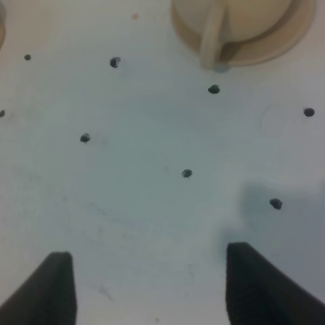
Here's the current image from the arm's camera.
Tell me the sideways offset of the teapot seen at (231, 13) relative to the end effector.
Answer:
Right by 7.0 cm
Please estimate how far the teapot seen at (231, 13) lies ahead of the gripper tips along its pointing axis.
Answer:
Approximately 19.3 cm
